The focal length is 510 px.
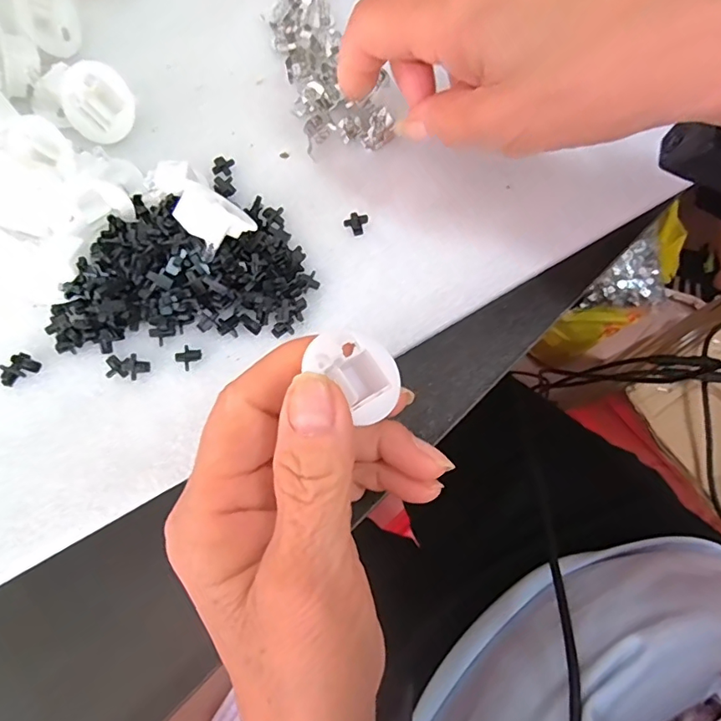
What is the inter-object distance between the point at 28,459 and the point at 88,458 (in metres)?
0.023

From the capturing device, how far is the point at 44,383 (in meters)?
0.212

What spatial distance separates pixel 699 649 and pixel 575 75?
0.862 feet

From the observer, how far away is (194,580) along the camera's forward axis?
0.144 metres

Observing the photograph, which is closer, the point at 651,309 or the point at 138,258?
the point at 138,258

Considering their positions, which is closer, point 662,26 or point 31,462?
point 662,26

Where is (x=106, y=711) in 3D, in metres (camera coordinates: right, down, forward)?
(-0.104, 0.144, 0.208)

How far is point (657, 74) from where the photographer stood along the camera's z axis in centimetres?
15.0

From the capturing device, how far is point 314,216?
0.236 metres

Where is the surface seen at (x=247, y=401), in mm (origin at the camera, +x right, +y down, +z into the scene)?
(-35, 13, 155)

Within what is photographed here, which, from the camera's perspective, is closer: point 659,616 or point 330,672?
point 330,672

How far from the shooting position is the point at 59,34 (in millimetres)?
253

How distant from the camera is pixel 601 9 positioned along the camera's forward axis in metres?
0.148

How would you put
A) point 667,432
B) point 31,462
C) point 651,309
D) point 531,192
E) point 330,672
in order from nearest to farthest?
point 330,672
point 31,462
point 531,192
point 667,432
point 651,309

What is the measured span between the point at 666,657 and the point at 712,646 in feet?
0.082

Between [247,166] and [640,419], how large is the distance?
45.4 centimetres

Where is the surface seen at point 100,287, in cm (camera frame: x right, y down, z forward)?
(-10.5, -3.0, 20.5)

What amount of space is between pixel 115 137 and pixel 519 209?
0.194 metres

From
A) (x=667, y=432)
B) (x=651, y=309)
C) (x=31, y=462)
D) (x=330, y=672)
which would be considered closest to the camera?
(x=330, y=672)

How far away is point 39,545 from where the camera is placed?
0.194 metres

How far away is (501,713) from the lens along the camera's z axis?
0.257 m

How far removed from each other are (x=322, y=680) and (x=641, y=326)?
3.377 feet

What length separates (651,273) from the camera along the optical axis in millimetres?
893
